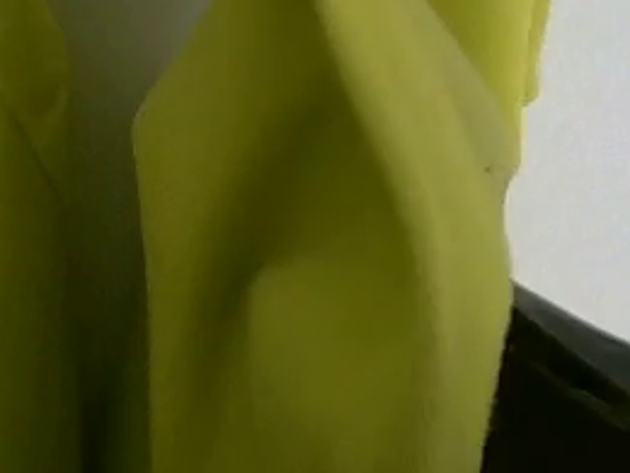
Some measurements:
Query: How far back from the lens is point [568, 440]? In mm, please.
Result: 106 mm
Query: Could you estimate how far point [592, 238] is from the camera? In mm, please.
Result: 242 mm
Query: Give the depth of point [20, 1] relative to the camera. In mm, please.
Result: 169 mm
Query: Point [621, 304] is how far from the camera? In mm, please.
Result: 255 mm
Query: Which is more close to camera, point [585, 229] or point [13, 272]?
Result: point [13, 272]
Query: At what distance from the camera does point [507, 355] appear? In mm, please.
Result: 121 mm
